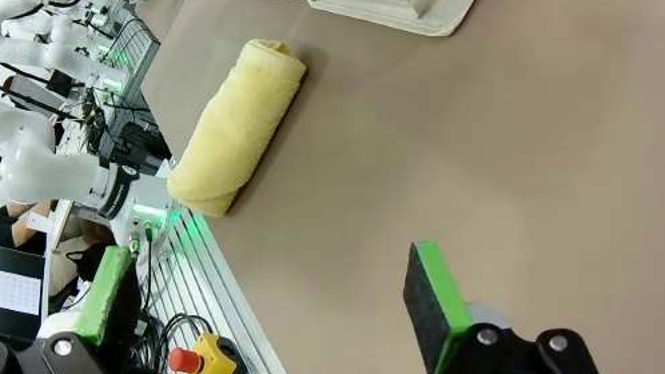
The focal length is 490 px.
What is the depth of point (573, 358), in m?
0.084
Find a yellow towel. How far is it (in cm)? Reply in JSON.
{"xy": [239, 122], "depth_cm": 54.1}
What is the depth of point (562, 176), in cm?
27.3
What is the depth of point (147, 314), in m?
0.968
